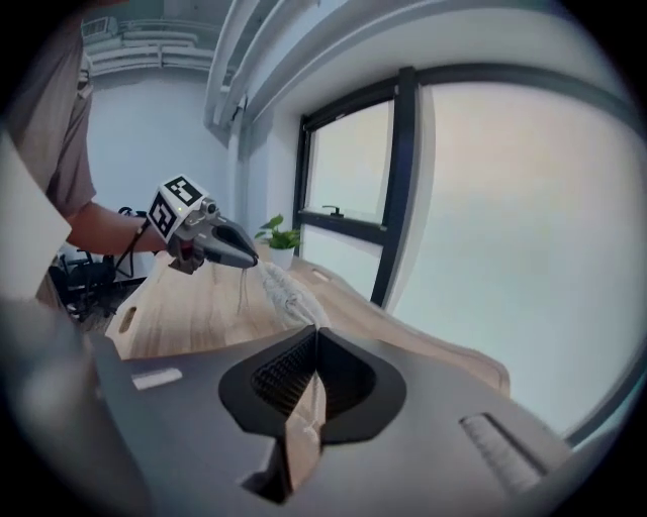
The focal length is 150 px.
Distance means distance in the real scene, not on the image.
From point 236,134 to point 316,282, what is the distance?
1.761 m

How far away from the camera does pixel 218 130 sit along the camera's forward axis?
136.1cm

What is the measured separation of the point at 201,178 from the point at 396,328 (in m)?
2.295

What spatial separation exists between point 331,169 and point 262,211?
26.36 inches

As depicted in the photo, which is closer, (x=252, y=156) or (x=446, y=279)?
(x=446, y=279)

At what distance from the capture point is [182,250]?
0.624 feet

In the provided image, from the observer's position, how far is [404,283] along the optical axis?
0.759m

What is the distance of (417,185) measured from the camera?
0.600m

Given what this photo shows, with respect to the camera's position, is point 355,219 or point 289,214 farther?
point 289,214

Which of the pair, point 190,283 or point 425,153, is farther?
point 425,153

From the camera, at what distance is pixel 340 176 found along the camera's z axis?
0.952 m

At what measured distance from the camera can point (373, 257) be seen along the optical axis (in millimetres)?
842

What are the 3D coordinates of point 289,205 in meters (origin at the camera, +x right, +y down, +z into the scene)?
(-0.281, -0.434, 1.270)

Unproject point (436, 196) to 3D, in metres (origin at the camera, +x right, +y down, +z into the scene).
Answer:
(0.514, -0.268, 0.573)

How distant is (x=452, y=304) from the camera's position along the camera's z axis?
0.574 meters

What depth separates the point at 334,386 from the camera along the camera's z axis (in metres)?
0.083

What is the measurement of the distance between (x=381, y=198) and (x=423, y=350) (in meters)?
0.716

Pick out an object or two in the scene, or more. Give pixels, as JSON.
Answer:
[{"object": "bag", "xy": [287, 294]}]
